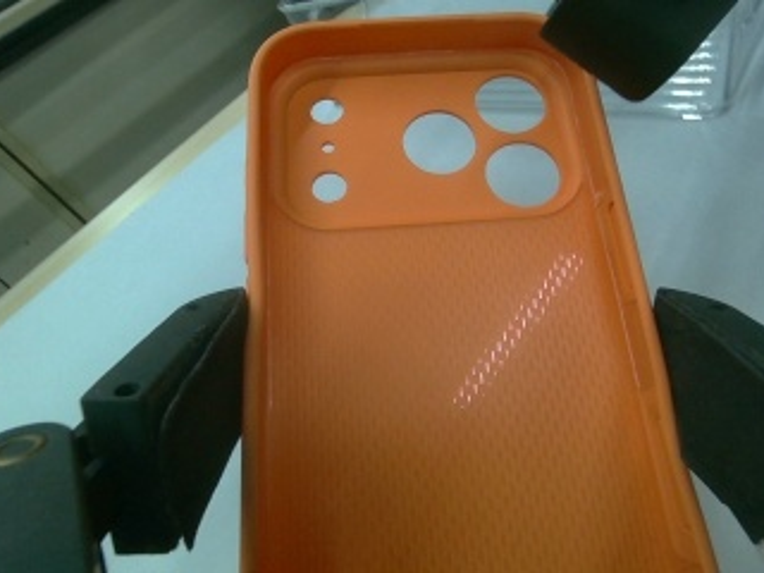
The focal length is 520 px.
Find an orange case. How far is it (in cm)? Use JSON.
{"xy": [459, 438], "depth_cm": 8.8}
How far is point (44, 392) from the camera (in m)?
0.274
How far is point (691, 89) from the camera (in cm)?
23.8
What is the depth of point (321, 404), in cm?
8.9
